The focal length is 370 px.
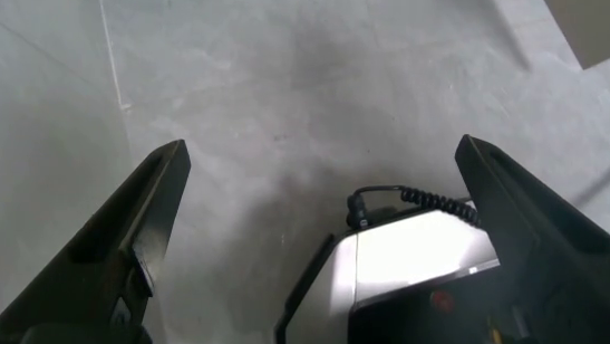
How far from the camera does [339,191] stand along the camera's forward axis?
700 mm

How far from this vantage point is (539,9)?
77.8 cm

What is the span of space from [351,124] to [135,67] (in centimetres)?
42.7

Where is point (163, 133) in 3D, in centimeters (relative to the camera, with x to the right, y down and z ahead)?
(-27.0, -7.4, 68.5)

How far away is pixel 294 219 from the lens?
0.691m

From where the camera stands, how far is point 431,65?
736mm

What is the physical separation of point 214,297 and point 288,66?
461 mm

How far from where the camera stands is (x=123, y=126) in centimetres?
66.3

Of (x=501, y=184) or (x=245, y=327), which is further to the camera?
(x=245, y=327)

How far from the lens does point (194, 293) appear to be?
67.9 cm

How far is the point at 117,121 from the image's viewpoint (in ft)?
2.108

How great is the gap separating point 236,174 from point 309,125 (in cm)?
16.9

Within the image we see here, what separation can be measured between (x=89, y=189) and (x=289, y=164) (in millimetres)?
338

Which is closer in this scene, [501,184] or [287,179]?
[501,184]

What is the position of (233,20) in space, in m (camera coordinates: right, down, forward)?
(-0.139, -0.294, 0.697)

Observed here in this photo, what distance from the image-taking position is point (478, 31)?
754mm

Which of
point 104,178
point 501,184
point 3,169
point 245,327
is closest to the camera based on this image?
point 501,184

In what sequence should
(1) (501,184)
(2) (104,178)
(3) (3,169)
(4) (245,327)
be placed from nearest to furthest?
(1) (501,184), (3) (3,169), (2) (104,178), (4) (245,327)

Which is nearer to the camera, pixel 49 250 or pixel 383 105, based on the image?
pixel 49 250

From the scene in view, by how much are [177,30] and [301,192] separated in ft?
1.275

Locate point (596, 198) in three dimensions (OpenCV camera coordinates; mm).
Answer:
(598, 54, 751)

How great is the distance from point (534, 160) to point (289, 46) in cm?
54.2

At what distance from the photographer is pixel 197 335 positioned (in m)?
0.666
